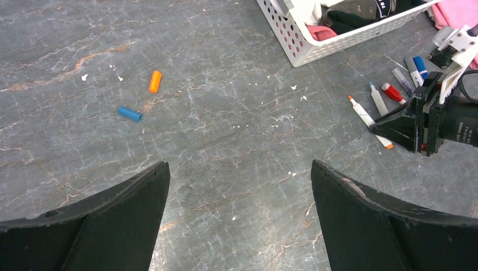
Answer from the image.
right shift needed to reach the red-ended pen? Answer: Yes.
